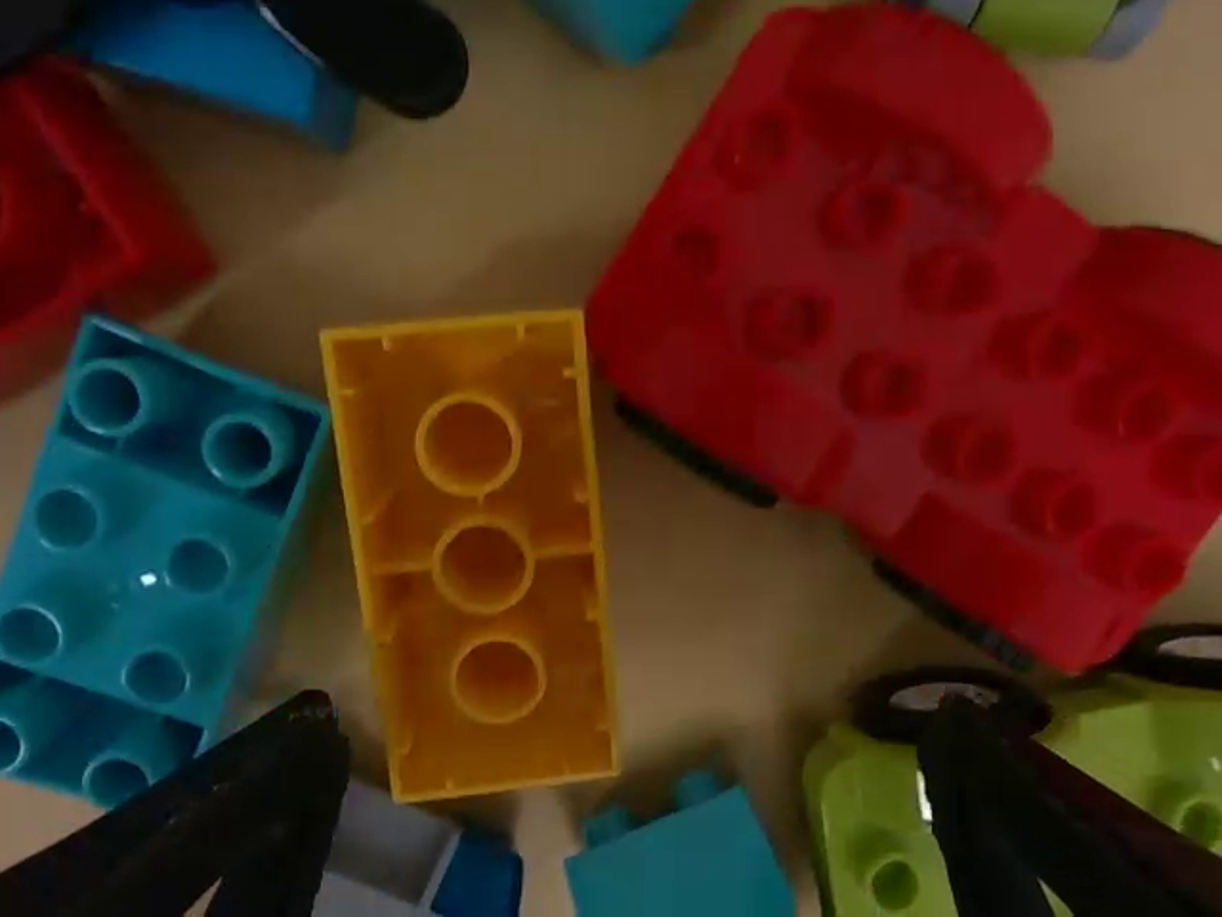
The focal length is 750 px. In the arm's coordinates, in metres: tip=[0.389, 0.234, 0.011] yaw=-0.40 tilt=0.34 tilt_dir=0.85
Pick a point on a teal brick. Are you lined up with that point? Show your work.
Teal brick: at (144, 554)
Going straight down, the gripper lands at: (624, 708)
Error right in the image ≈ -0.062 m
Error up in the image ≈ 0.023 m
Image right, in the arm's axes = (cos(yaw), sin(yaw)) = (cos(-0.40), sin(-0.40)) = (0.921, -0.389)
Image up, in the arm's axes = (-sin(yaw), cos(yaw)) = (0.389, 0.921)
Move = error right × image right + error up × image up = -0.062 × (0.921, -0.389) + 0.023 × (0.389, 0.921) = (-0.048, 0.045) m
New position = tip + move = (0.389, 0.234) + (-0.048, 0.045) = (0.341, 0.279) m
Length of the move = √((-0.048)² + 0.045²) = 0.066 m
Lined up (within 0.02 m)? 0.066 ≥ 0.02, so no
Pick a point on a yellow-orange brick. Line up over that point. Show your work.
Yellow-orange brick: at (482, 554)
Going straight down, the gripper lands at: (624, 708)
Error right in the image ≈ -0.019 m
Error up in the image ≈ 0.020 m
Image right, in the arm's axes = (cos(yaw), sin(yaw)) = (cos(-0.40), sin(-0.40)) = (0.921, -0.389)
Image up, in the arm's axes = (-sin(yaw), cos(yaw)) = (0.389, 0.921)
Move = error right × image right + error up × image up = -0.019 × (0.921, -0.389) + 0.020 × (0.389, 0.921) = (-0.010, 0.026) m
New position = tip + move = (0.389, 0.234) + (-0.010, 0.026) = (0.379, 0.260) m
Length of the move = √((-0.010)² + 0.026²) = 0.028 m
Lined up already (within 0.02 m)? 0.028 ≥ 0.02, so no
